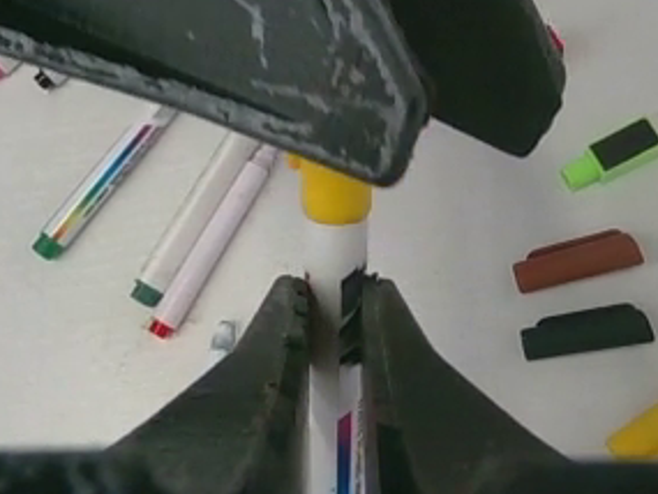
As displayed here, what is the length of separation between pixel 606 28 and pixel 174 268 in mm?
182

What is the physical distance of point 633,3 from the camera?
1.076 feet

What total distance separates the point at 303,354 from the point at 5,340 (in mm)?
250

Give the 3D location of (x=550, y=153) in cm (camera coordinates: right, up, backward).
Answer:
(8.0, 3.4, -32.0)

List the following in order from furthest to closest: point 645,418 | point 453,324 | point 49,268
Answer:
point 49,268 > point 453,324 > point 645,418

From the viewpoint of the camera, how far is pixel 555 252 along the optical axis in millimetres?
303

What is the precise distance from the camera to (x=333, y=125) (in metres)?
0.107

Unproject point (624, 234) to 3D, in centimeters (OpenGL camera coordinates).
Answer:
(9.9, 0.4, -29.9)

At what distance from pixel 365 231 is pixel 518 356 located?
18.0 centimetres

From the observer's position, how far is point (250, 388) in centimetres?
9.8

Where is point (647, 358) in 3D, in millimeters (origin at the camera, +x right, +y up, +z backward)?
(106, -37, -297)

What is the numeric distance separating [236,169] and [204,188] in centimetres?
1.4

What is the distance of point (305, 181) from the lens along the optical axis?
0.437 feet

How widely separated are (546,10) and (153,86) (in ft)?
0.829

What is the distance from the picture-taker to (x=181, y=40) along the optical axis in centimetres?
11.4

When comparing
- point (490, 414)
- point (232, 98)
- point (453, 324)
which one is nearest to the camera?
point (490, 414)

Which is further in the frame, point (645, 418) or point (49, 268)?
point (49, 268)

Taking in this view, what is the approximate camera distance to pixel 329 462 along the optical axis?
16.5 centimetres

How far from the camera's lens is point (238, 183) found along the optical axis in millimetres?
332

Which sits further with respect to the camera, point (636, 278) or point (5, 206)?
point (5, 206)

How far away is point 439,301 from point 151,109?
0.133m

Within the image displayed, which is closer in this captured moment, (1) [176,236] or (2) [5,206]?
(1) [176,236]

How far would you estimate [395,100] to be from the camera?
4.04 inches
